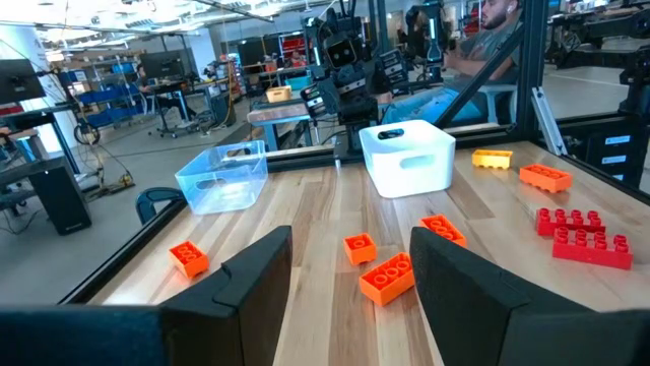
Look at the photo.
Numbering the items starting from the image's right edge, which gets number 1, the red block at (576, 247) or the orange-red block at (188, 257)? the red block
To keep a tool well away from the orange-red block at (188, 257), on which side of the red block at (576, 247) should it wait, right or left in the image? right
